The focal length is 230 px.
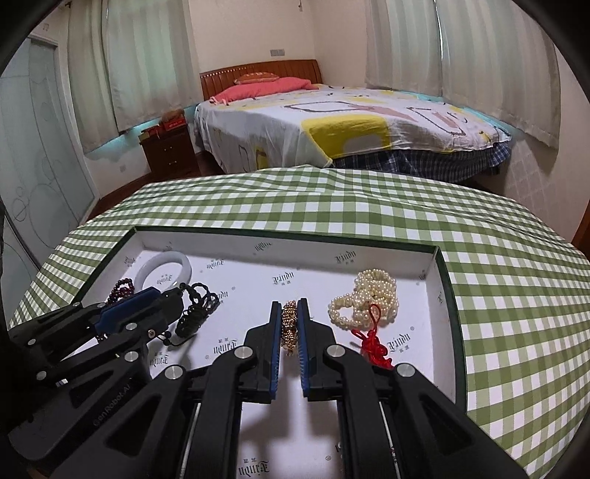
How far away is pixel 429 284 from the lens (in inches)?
6.20

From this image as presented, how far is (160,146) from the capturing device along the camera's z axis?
1.582 metres

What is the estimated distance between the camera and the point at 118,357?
69 mm

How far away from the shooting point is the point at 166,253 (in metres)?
0.222

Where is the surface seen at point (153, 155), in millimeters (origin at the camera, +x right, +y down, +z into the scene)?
(-1181, -859, 1598)

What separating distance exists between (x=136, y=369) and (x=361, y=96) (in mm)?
1194

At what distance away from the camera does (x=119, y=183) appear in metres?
1.833

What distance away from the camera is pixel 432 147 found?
511 millimetres

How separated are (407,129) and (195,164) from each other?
6.185 ft

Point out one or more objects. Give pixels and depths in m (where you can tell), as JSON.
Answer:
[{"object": "red knot tassel", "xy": [372, 342], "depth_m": 0.127}, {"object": "pearl strand", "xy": [368, 299]}, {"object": "box lid", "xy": [447, 279], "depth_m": 0.127}, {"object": "gold bead bracelet", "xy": [290, 324]}]

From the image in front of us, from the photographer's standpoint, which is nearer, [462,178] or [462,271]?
[462,271]

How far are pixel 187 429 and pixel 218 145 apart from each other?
1.326 m

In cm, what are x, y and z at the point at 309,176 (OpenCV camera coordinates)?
(3.6, -12.4, 35.0)

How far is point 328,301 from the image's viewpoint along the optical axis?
0.169m

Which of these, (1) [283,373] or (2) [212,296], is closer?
(1) [283,373]

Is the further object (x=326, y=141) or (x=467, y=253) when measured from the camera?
(x=326, y=141)

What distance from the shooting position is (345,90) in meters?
1.377

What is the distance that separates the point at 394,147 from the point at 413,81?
1.380 meters
